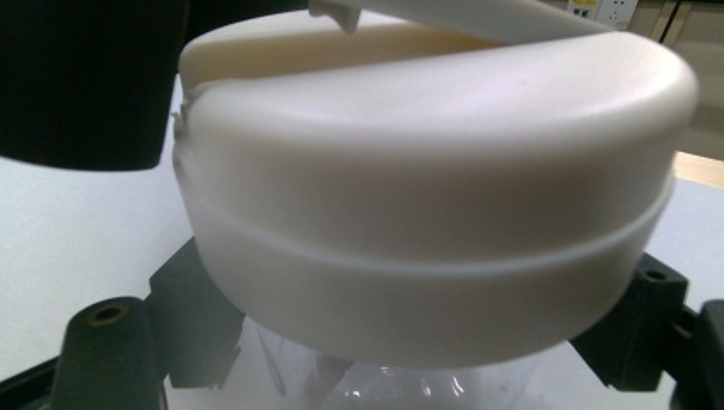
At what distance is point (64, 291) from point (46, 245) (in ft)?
0.137

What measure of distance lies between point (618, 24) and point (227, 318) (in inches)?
53.86

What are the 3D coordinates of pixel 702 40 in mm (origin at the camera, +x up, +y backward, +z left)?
(447, -1007, -928)

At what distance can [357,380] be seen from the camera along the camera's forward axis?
131 mm

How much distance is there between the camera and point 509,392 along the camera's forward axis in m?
0.127

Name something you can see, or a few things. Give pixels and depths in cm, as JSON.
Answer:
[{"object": "lid", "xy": [427, 197], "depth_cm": 4.6}]

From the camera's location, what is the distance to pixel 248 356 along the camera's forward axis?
0.138m

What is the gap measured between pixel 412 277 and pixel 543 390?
0.358 feet

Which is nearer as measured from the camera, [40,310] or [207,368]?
[207,368]

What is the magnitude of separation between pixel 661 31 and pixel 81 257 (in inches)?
54.94

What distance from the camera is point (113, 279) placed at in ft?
0.554

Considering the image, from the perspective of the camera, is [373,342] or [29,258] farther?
[29,258]

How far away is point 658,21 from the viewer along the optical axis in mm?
1027

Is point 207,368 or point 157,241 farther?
point 157,241

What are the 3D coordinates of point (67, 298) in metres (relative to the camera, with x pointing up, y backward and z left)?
(-0.041, -0.160, 0.128)

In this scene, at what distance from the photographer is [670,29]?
1024mm

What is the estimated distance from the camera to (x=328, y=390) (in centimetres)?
12.8

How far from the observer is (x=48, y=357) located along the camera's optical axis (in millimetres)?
137
